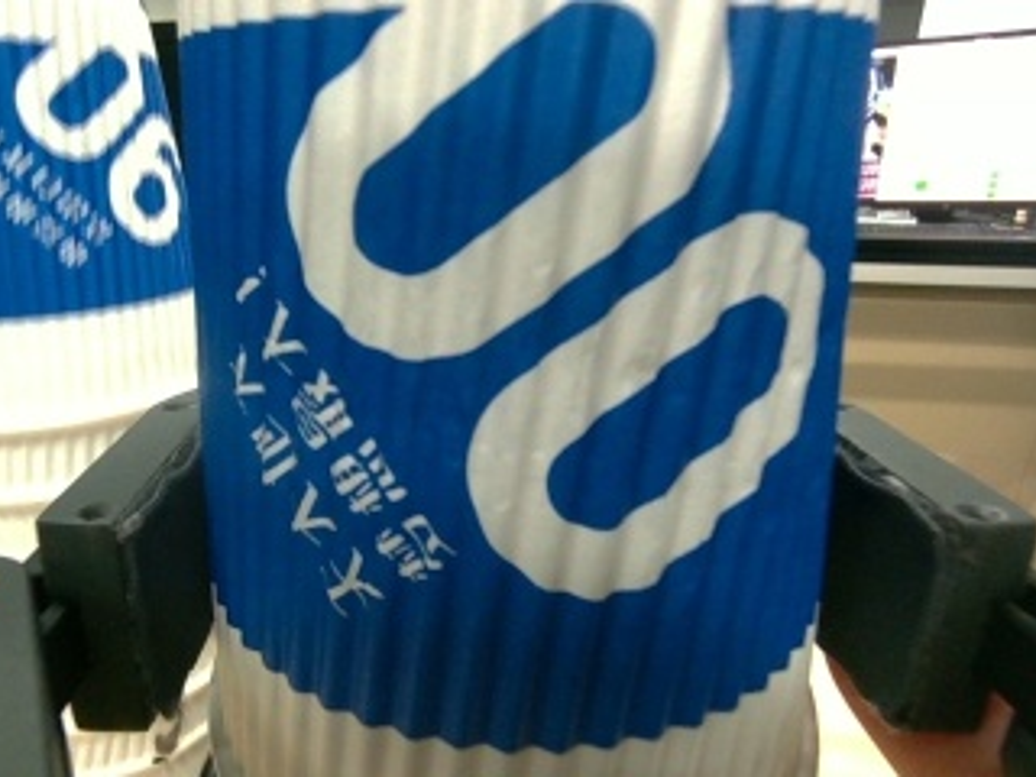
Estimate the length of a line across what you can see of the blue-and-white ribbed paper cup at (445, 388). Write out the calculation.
Actual span ≈ 5.3 cm
Edges: (205, 388), (836, 388)
Span in pixels = 836 - 205 = 631 px
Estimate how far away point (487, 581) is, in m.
0.054
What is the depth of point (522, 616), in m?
0.054
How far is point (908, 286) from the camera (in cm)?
137.6
